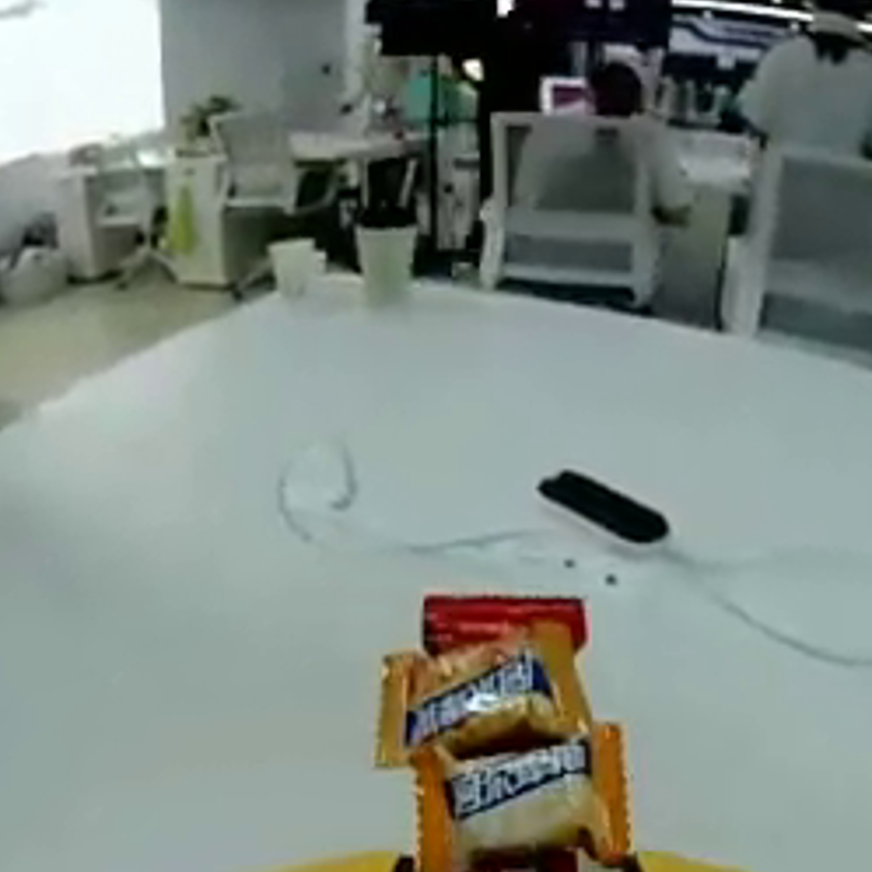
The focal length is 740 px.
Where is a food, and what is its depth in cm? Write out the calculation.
Location: (502, 695)
Opposite edges: (380, 717), (575, 675)
Apparent span = sqrt((575 - 380)^2 + (717 - 675)^2) = 199 px
Real span ≈ 4.0 cm
Depth = focal length * real span / apparent span = 740 * 4.0 / 199 = 14.9 cm
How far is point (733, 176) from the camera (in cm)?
258.5
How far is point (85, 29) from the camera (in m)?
3.58
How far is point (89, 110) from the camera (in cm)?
385.4
